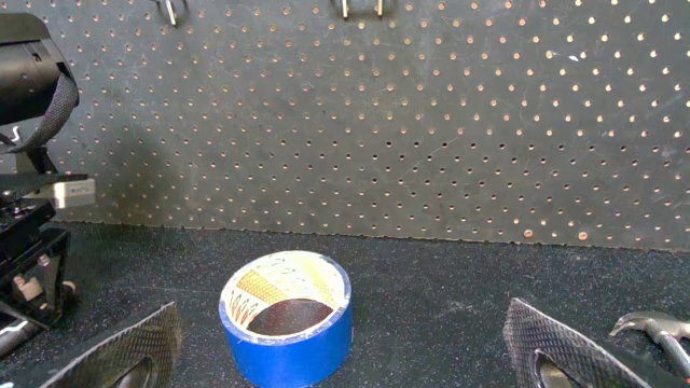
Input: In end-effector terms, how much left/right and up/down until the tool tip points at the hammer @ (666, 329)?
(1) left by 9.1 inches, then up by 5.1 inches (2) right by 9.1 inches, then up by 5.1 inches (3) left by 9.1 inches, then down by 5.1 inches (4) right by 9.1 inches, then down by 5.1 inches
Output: (4)
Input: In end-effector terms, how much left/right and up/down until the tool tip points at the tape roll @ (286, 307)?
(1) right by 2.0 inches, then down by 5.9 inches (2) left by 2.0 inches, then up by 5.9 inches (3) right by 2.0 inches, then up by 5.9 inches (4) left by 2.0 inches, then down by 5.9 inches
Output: (4)
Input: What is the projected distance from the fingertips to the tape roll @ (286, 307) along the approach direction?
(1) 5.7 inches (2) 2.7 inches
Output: (1)
